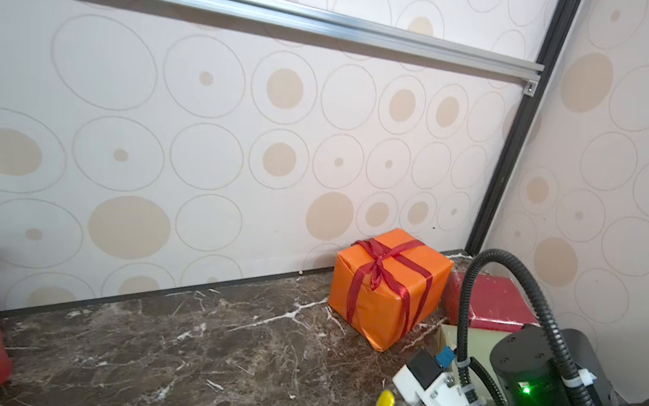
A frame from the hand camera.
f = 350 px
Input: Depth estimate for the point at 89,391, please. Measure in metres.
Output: 0.464 m
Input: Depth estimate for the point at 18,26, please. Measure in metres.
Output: 0.467 m
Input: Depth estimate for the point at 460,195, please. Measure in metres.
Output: 0.827 m
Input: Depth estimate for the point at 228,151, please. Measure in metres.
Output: 0.605 m
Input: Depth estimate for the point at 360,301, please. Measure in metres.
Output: 0.556 m
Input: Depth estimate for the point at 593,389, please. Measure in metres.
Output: 0.187 m
